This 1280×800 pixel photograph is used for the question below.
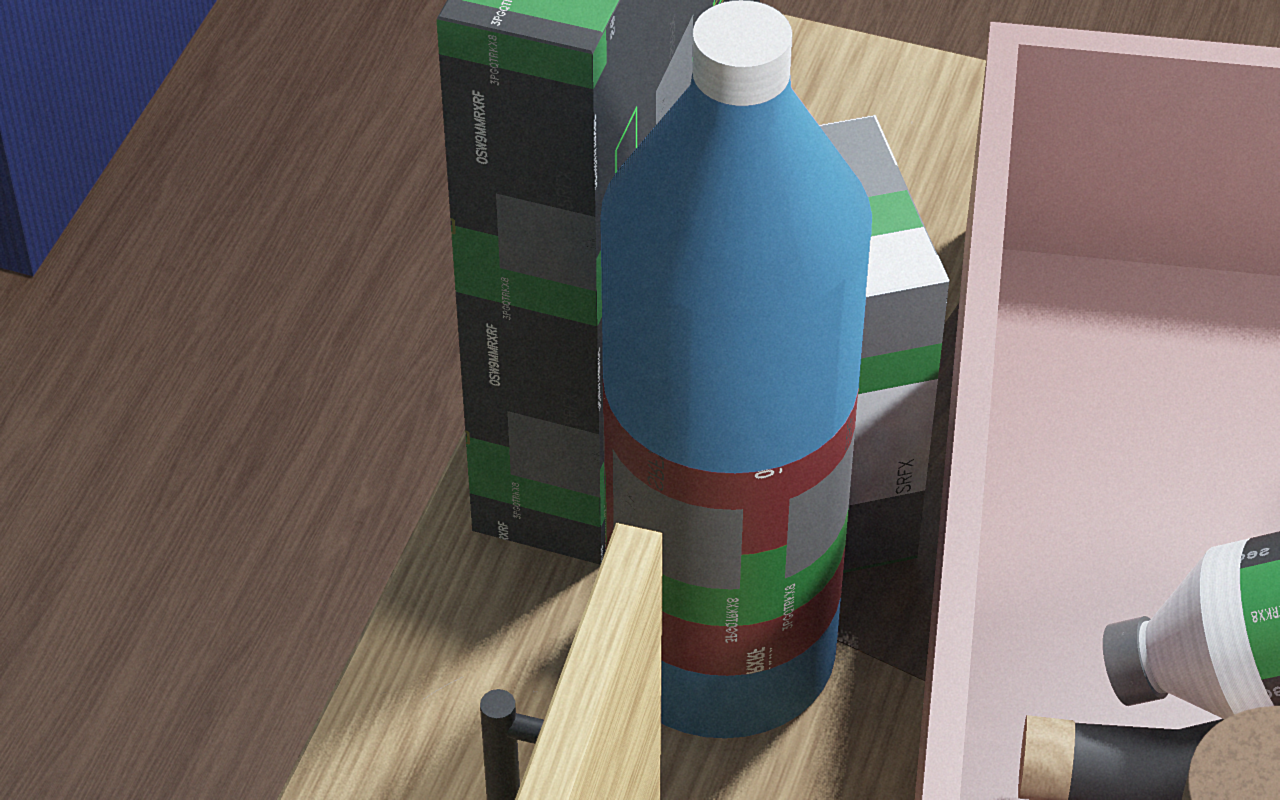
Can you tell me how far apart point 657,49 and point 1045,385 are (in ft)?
0.874

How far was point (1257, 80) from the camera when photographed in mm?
1165

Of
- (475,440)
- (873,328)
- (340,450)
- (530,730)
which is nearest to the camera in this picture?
(530,730)

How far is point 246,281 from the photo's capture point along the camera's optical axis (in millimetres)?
2249

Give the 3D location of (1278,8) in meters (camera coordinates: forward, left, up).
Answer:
(2.457, -0.538, 0.330)

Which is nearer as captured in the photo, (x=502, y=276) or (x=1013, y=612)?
(x=502, y=276)

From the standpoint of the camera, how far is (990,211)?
1106mm

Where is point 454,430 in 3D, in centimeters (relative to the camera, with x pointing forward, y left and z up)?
(214.9, 13.7, -2.2)

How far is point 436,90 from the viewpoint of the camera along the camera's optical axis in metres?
2.391

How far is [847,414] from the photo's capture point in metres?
0.988

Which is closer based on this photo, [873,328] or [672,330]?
[672,330]

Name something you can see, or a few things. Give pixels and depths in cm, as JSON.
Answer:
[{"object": "bottle", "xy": [736, 376], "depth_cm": 93.8}]

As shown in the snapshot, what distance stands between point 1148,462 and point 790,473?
0.816 feet

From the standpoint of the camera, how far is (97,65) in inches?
89.12

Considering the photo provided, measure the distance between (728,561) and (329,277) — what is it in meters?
1.280

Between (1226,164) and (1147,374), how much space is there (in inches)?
3.63

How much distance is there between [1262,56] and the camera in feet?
3.815

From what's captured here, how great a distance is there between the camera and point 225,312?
2227mm
